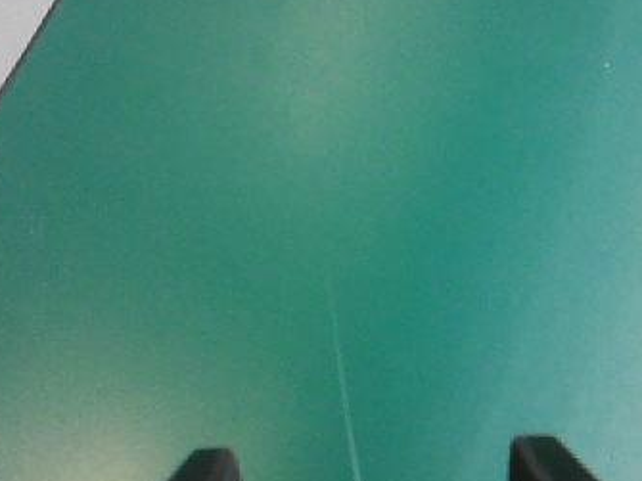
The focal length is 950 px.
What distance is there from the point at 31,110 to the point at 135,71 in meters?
0.037

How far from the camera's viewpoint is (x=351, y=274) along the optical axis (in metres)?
0.293

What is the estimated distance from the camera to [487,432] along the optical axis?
27.2 cm

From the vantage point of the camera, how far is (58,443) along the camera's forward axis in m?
0.288

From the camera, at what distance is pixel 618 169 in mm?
295

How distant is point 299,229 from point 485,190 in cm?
6.0

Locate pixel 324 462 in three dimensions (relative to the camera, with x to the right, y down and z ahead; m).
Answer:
(0.001, 0.065, 0.275)

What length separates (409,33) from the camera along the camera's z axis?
321 millimetres

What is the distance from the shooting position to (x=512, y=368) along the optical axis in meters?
0.277

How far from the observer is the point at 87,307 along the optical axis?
0.302 m

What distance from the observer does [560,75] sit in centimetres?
30.7

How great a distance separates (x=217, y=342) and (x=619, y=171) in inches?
5.37

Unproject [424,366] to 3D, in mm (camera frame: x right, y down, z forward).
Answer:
(31, 38, 281)

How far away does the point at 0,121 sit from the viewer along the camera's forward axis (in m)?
0.330

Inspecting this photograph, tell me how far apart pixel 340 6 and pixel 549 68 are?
7.4cm

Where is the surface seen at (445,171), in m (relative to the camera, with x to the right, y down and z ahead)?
(0.040, -0.022, 0.301)

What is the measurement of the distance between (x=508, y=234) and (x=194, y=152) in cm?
10.6

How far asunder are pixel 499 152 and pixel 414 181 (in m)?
0.028
